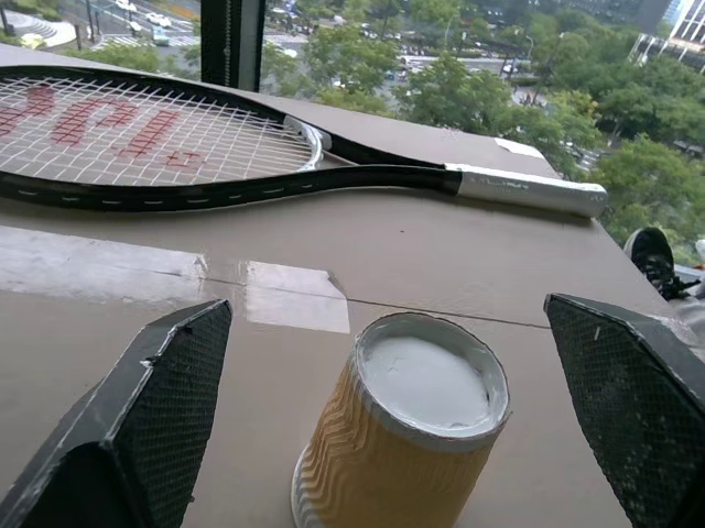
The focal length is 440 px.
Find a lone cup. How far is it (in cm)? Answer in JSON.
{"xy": [401, 435], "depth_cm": 12.0}
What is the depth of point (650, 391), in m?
0.068
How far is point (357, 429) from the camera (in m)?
0.130
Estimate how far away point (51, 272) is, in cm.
24.1
